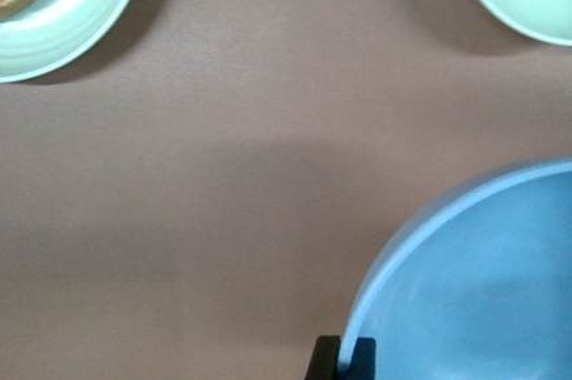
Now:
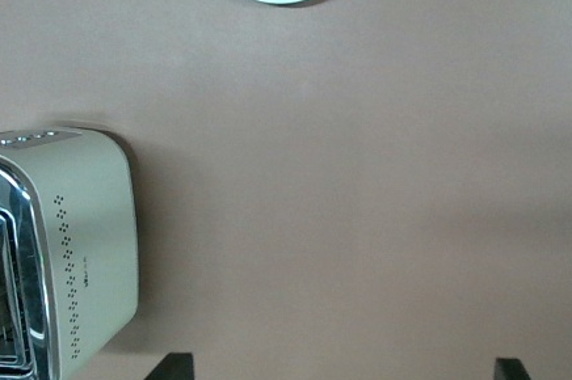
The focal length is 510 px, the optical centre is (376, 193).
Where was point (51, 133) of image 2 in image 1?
out of view
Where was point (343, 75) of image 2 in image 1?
[134, 199]
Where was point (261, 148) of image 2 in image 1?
[6, 319]
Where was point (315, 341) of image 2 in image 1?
out of view
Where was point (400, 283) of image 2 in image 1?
out of view
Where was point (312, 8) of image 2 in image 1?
[69, 85]
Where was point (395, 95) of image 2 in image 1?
[228, 231]
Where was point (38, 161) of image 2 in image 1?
out of view
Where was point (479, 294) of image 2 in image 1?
out of view
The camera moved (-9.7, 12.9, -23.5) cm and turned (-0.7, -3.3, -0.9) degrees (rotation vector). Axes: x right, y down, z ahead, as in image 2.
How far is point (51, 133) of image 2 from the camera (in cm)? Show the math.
In image 1: out of view, so can't triangulate
Estimated depth ≈ 53.6 cm
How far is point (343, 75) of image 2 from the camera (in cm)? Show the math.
In image 1: (134, 199)
Lens distortion: small
Without the rotation = (134, 199) rotated by (0.7, 3.3, 0.9) degrees = (169, 189)
Parallax in x = 169 - 343 = -174 px
Pixels from centre = 169 - 376 = -207 px
Depth = (focal length × move right - pixels from centre × move ahead) / parallax = (510 × (-9.7) - (-207) × (-23.5)) / (-174) = (-4947 - 4864.5) / (-174) = -9811.5 / (-174) = 56.4 cm
